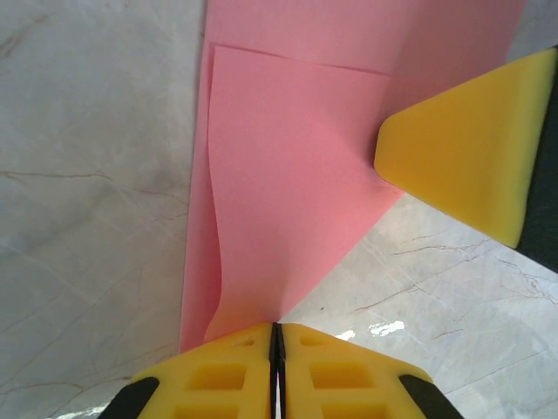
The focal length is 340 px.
The spot at pixel (125,375) sits 8cm from the camera.
The spot at pixel (475,276) sits 14cm from the camera.
The spot at pixel (196,153) sits 7cm from the camera.
The spot at pixel (284,283) sits 9cm from the camera.
The spot at pixel (223,353) sits 7cm from the camera.
The spot at pixel (59,178) sits 6cm from the camera.
